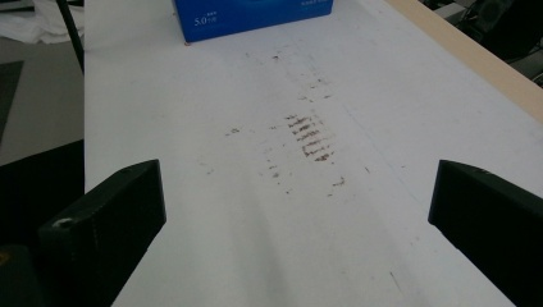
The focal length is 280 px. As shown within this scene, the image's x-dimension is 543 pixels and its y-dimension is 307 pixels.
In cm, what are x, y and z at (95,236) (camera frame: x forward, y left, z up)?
(6.2, 3.9, -1.8)

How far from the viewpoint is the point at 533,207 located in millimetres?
65

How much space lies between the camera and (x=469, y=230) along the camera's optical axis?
8.1cm

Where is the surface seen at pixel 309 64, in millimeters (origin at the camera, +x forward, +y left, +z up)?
(385, -54, 124)

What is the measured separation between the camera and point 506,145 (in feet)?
1.005

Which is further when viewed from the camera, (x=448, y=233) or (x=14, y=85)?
(x=14, y=85)

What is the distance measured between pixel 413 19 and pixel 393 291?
427 mm

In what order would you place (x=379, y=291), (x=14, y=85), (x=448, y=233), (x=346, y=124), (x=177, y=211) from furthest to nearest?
(x=14, y=85), (x=346, y=124), (x=177, y=211), (x=379, y=291), (x=448, y=233)

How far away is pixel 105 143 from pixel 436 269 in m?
0.348

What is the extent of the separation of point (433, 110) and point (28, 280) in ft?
1.253

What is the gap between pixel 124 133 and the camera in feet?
1.035

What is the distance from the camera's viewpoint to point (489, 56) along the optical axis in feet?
1.318

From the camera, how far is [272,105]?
340mm

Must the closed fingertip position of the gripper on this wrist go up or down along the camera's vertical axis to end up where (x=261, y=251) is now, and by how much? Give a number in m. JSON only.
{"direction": "down", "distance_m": 0.076}

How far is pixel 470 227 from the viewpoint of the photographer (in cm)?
8.1

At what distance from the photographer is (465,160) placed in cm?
29.5

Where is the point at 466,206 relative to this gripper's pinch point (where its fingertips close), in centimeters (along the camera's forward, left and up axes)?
(-3.0, -4.9, -0.7)

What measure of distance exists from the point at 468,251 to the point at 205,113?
0.297 m

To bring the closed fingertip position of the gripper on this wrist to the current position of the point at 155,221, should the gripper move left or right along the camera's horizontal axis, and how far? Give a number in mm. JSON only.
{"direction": "left", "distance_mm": 46}

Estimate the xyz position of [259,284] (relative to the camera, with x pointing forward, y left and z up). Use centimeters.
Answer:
(22.6, 0.9, -10.7)

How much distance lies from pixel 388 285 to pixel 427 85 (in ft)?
0.867

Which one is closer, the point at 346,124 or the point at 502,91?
the point at 346,124

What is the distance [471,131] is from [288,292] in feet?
0.899

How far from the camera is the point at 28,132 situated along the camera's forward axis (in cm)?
112.5

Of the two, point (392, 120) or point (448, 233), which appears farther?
point (392, 120)

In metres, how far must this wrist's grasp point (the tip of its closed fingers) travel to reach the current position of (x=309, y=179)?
0.173

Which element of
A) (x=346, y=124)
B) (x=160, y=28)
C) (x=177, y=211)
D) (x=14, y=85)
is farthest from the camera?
(x=14, y=85)
